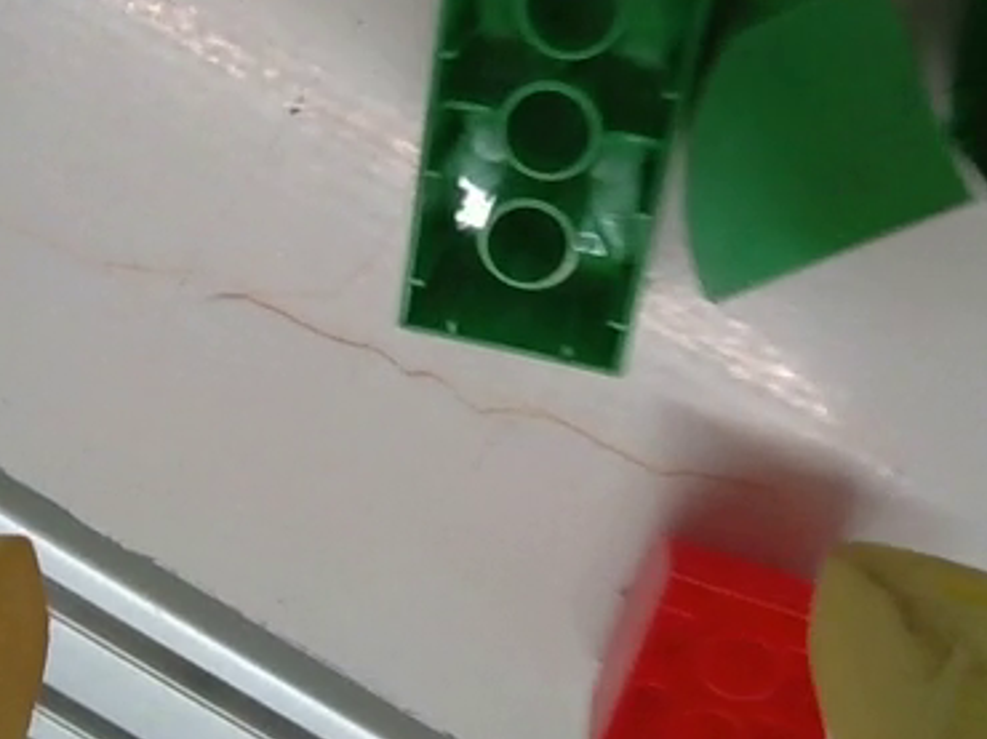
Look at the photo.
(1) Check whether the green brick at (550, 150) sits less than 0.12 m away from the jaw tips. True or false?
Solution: true
